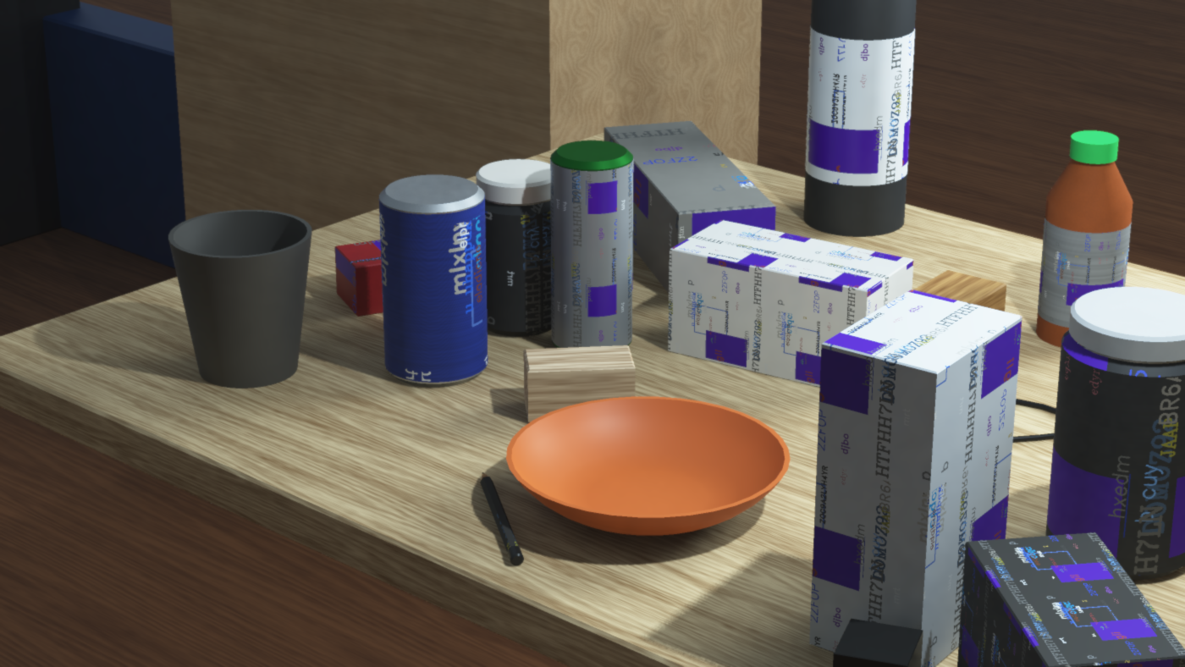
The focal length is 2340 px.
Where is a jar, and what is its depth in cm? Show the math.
Position in the image: (517, 246)
Edges: (512, 159), (516, 336)
Size in pixels = sqrt((516 - 512)^2 + (336 - 159)^2) = 177 px
Real size: about 11.7 cm
Depth = focal length * real size / size in pixels = 2340 * 11.7 / 177 = 154.7 cm
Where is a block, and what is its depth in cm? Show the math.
Position in the image: (575, 377)
Edges: (524, 385), (635, 381)
Size in pixels = sqrt((635 - 524)^2 + (385 - 381)^2) = 111 px
Real size: about 6.8 cm
Depth = focal length * real size / size in pixels = 2340 * 6.8 / 111 = 143.4 cm
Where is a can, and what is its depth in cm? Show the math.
Position in the image: (592, 244)
Edges: (551, 244), (632, 244)
Size in pixels = 632 - 551 = 81 px
Real size: about 5.2 cm
Depth = focal length * real size / size in pixels = 2340 * 5.2 / 81 = 150.2 cm
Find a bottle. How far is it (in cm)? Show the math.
Position in the image: (1083, 232)
Edges: (1044, 236), (1128, 243)
Size in pixels = sqrt((1128 - 1044)^2 + (243 - 236)^2) = 84 px
Real size: about 5.4 cm
Depth = focal length * real size / size in pixels = 2340 * 5.4 / 84 = 150.4 cm
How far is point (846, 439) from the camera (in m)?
1.125
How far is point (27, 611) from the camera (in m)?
2.449
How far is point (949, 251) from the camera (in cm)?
170.8
